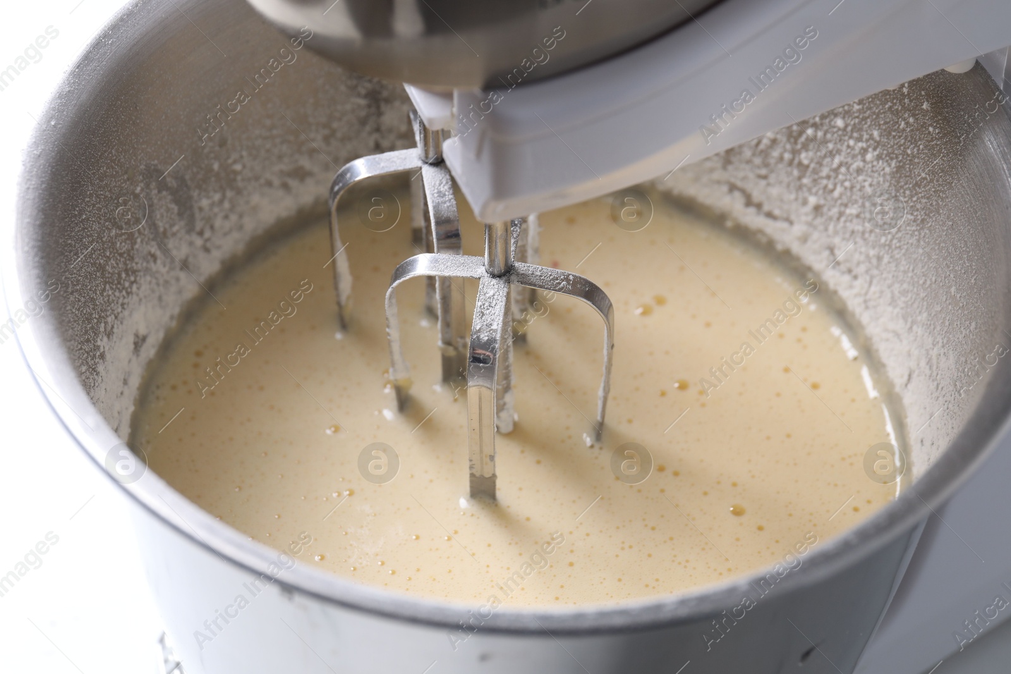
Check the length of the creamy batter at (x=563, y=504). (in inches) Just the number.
6.9

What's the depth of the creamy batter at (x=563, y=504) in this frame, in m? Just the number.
0.351

